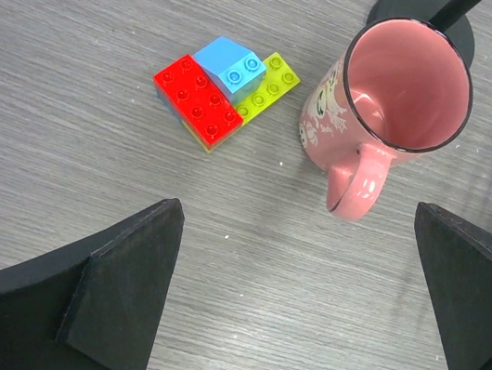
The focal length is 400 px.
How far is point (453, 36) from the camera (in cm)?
38.0
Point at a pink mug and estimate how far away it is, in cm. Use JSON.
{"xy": [387, 105], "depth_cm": 34.1}
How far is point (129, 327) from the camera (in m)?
0.105
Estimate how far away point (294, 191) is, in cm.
33.1
